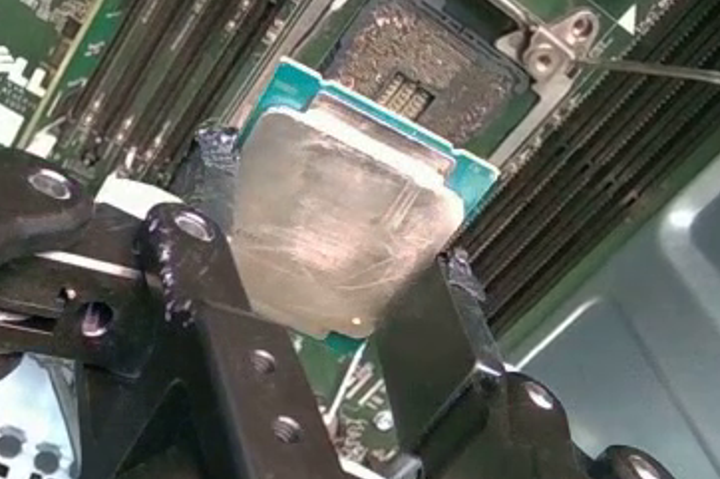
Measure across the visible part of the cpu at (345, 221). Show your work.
True size ≈ 4.0 cm
Edge pixels: (237, 163), (422, 263)
Size in the image = √((422 - 237)² + (263 - 163)²) = 210 px
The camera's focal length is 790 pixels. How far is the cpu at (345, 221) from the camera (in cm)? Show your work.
Depth = focal length · true size / size in the image = 790 · 4.0 / 210 = 15.0 cm
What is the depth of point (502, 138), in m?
0.233
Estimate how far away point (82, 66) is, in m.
0.201
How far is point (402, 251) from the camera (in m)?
0.147
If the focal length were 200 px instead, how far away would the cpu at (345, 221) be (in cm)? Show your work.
Depth = focal length · true size / size in the image = 200 · 4.0 / 210 = 3.8 cm
